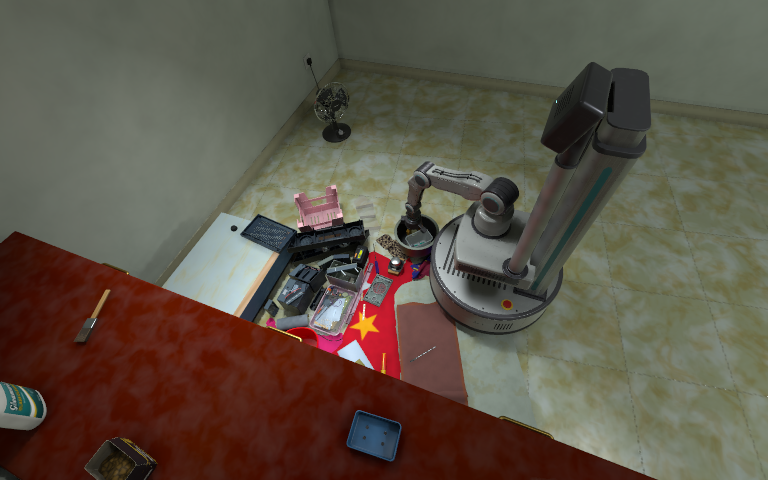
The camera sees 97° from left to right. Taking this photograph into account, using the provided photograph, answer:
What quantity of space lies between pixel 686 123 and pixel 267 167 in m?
2.800

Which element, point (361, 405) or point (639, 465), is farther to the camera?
point (639, 465)

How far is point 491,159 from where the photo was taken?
2.218 meters

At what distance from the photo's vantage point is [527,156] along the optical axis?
220.8 cm

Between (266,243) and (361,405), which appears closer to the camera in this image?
(361,405)

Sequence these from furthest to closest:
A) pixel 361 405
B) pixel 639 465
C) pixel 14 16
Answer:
pixel 639 465, pixel 14 16, pixel 361 405

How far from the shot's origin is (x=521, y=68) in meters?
2.440

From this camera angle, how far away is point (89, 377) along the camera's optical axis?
0.846 metres

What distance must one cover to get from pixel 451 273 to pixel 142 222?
1.469 metres

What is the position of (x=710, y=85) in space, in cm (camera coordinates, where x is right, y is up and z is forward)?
(200.9, 95.0, 211.5)

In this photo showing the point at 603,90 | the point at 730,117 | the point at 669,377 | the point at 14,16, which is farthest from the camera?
the point at 730,117

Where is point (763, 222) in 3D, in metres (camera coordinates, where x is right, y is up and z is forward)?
(1.991, 0.092, 1.804)

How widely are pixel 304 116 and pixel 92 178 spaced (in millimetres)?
1536

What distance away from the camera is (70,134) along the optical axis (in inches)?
50.34

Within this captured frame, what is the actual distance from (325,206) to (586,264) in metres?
1.449

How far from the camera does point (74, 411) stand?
0.803 meters

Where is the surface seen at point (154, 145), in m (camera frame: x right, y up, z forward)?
(-1.064, 0.438, 1.594)

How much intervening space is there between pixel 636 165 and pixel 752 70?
31.40 inches

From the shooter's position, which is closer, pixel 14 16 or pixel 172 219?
pixel 14 16

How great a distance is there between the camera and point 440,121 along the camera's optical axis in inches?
97.34

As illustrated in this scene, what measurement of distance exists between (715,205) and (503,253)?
1.526 m

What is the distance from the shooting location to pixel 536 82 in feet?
8.132

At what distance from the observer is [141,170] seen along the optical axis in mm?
1567
